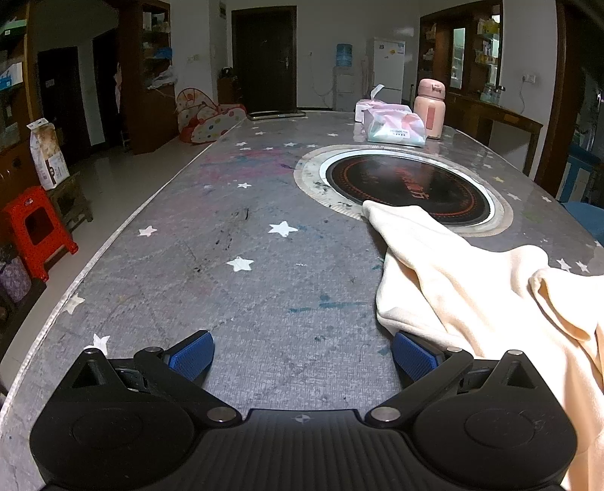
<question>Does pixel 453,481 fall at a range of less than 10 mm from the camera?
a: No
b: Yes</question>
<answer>a</answer>
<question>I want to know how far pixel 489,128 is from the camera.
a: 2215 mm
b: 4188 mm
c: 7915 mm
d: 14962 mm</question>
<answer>a</answer>
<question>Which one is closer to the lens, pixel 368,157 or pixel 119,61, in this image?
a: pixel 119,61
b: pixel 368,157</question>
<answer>b</answer>
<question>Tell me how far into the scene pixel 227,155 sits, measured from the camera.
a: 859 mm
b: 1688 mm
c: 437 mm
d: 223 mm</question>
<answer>c</answer>
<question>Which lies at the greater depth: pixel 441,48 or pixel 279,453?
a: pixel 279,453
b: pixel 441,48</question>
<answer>b</answer>
